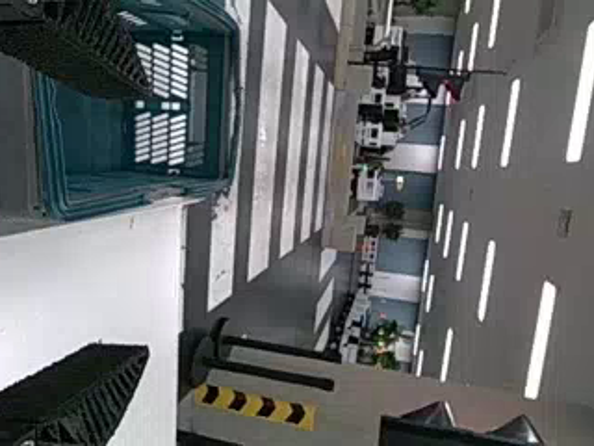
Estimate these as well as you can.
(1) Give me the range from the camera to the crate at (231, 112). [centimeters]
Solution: 53.0 cm.
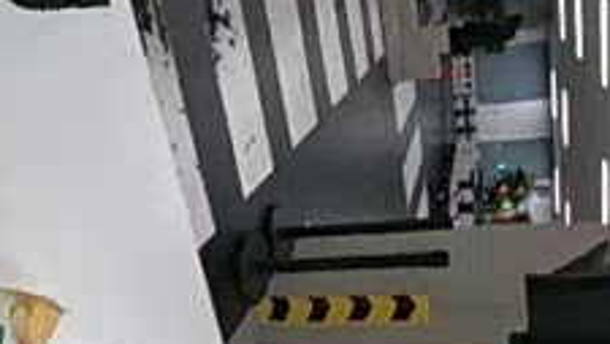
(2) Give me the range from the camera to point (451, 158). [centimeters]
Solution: 1269.5 cm.
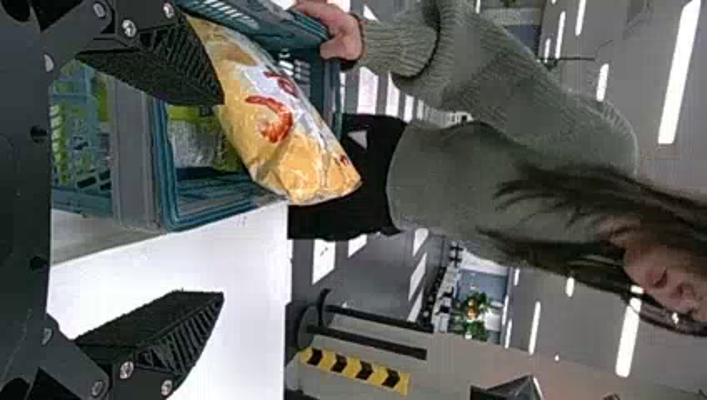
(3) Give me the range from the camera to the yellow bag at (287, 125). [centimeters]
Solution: 36.0 cm.
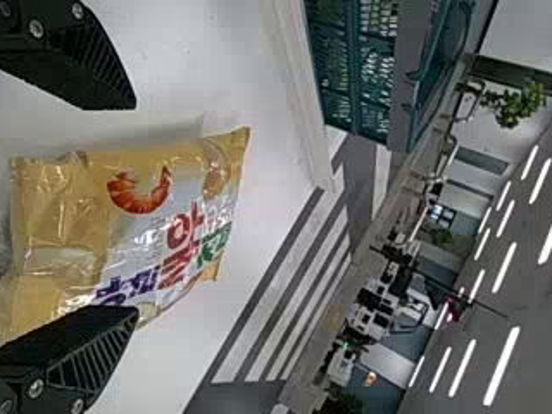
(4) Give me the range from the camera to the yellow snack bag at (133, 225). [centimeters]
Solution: 27.1 cm.
